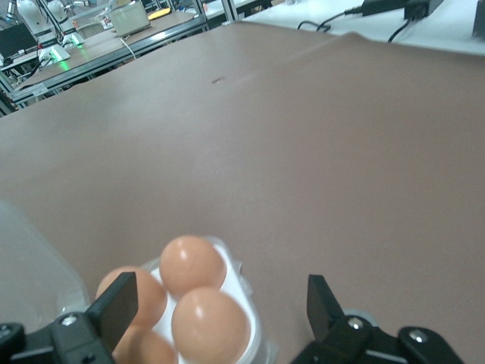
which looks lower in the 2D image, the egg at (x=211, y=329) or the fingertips the egg at (x=211, y=329)
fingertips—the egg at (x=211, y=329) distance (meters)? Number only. 0.02
